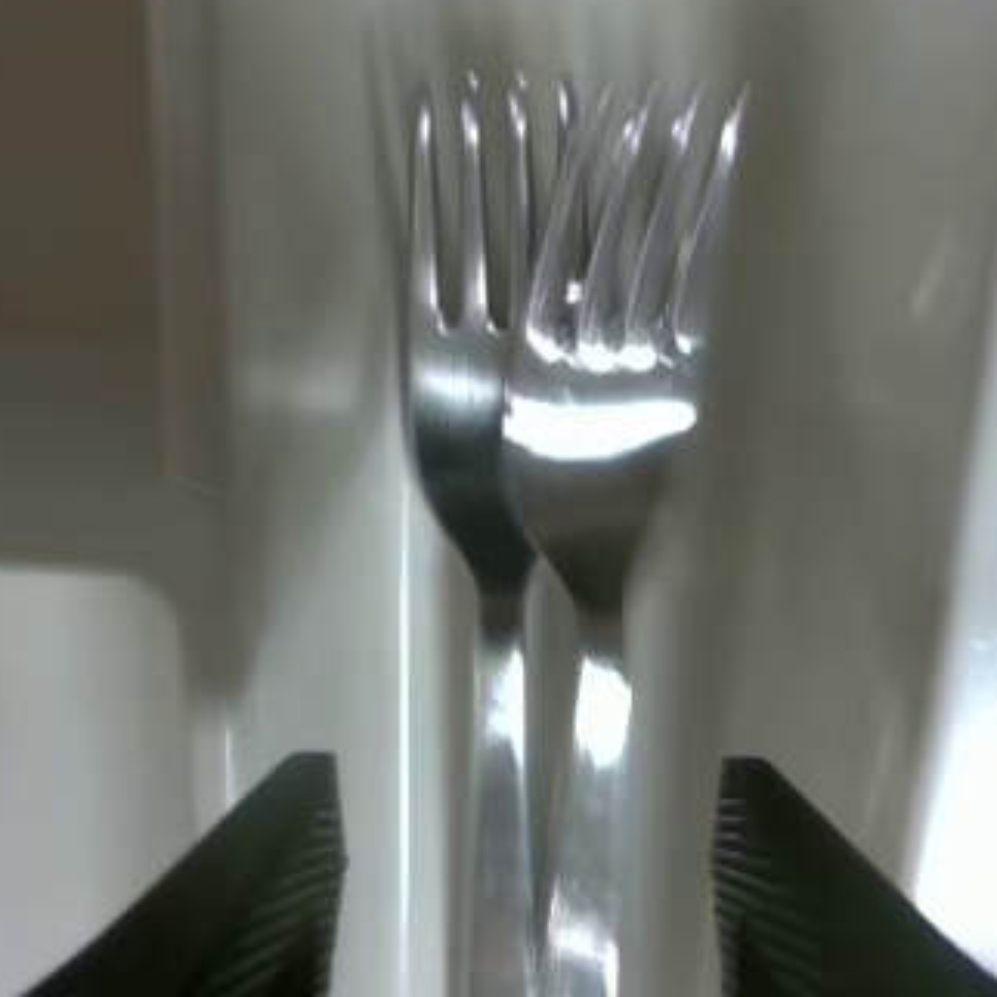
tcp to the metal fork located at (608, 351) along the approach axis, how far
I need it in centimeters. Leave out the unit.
6.2

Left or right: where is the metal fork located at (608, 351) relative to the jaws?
right

